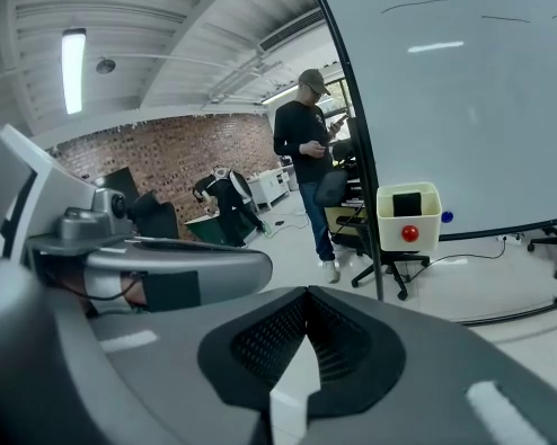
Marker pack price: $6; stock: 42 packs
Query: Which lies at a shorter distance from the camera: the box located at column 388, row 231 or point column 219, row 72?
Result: the box located at column 388, row 231
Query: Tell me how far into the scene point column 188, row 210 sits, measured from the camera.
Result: 9.7 ft
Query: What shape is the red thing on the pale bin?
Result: The red thing is round.
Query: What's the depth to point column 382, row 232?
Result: 0.9 ft
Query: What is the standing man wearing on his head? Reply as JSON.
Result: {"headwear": "cap"}
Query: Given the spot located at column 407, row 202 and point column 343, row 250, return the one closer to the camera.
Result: the spot located at column 407, row 202
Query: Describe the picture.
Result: A wide-angle view past a grey gripper shows an office with a brick wall, a whiteboard, a man standing in a cap and someone bending over behind him.
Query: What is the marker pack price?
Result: The marker pack costs $6.
